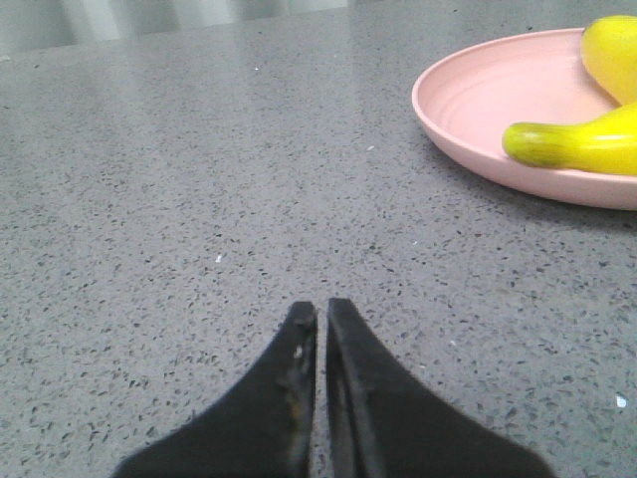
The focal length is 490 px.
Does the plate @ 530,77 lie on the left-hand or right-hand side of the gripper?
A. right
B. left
A. right
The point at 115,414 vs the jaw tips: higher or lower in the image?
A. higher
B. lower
B. lower
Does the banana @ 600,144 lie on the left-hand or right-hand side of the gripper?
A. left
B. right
B. right
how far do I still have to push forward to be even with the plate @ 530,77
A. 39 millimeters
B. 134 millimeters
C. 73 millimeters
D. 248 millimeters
D. 248 millimeters
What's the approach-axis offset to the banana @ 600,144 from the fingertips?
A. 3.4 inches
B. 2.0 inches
A. 3.4 inches
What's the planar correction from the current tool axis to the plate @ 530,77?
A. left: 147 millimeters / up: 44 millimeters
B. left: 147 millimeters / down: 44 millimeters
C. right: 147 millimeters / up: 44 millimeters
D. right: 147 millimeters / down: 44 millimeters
C. right: 147 millimeters / up: 44 millimeters
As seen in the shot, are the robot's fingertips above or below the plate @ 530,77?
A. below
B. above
A. below
